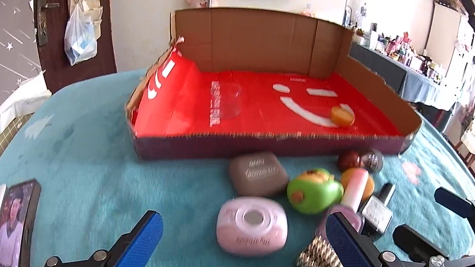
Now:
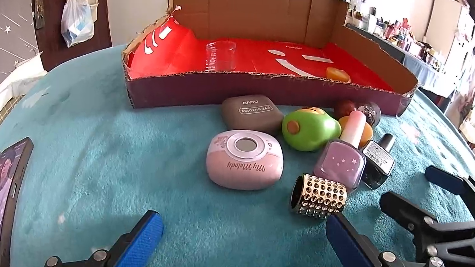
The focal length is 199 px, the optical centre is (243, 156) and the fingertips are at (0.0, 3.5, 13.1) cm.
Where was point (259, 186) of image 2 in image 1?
[266, 253]
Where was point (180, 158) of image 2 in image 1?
[190, 223]
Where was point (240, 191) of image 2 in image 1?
[248, 258]
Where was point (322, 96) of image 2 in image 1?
[327, 148]
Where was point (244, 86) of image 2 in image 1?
[250, 145]
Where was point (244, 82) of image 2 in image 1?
[250, 142]
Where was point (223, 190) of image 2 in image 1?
[233, 257]
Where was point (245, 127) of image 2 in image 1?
[251, 193]
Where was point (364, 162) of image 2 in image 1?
[362, 223]
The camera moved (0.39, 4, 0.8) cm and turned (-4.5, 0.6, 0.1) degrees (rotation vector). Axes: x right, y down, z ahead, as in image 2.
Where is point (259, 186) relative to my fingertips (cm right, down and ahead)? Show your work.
Match in image 1: (266, 253)
Lens distortion: too large to triangulate
Estimated depth ≈ 12.3 cm
Right of the camera = (x - centre x) × depth / focal length = (259 - 243) × 12.3 / 199 = 1.0 cm
Down from the camera = (y - centre y) × depth / focal length = (186 - 156) × 12.3 / 199 = 1.9 cm
Offset = (right, down, depth) - fingertips = (1.0, 1.9, 12.3) - (0.0, 3.5, 13.1) = (1.0, -1.6, -0.8) cm
Between the fingers? no
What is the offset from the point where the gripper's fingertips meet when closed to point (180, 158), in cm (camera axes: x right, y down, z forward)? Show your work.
Match in image 1: (190, 223)
Lens distortion: too large to triangulate
Estimated depth ≈ 14.5 cm
Right of the camera = (x - centre x) × depth / focal length = (180 - 243) × 14.5 / 199 = -4.6 cm
Down from the camera = (y - centre y) × depth / focal length = (158 - 156) × 14.5 / 199 = 0.1 cm
Offset = (right, down, depth) - fingertips = (-4.6, 0.1, 14.5) - (0.0, 3.5, 13.1) = (-4.6, -3.4, 1.4) cm
Between the fingers? no
